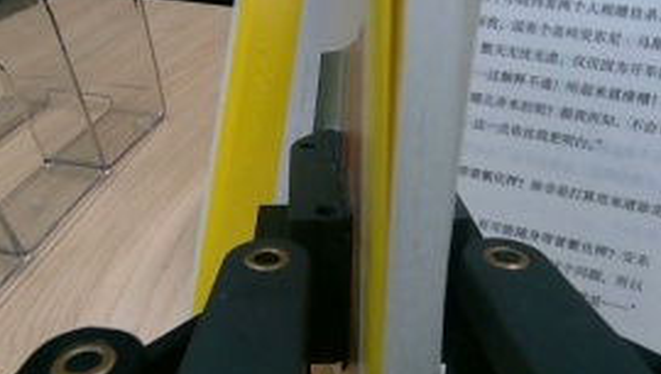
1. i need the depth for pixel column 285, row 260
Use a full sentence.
The camera sees pixel column 285, row 260 at a depth of 8 centimeters.
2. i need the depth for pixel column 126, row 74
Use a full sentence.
The camera sees pixel column 126, row 74 at a depth of 38 centimeters.
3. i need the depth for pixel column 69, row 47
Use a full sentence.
The camera sees pixel column 69, row 47 at a depth of 34 centimeters.
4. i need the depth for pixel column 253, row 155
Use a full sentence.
The camera sees pixel column 253, row 155 at a depth of 17 centimeters.
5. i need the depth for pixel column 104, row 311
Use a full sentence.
The camera sees pixel column 104, row 311 at a depth of 25 centimeters.
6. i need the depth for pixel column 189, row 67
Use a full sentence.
The camera sees pixel column 189, row 67 at a depth of 46 centimeters.
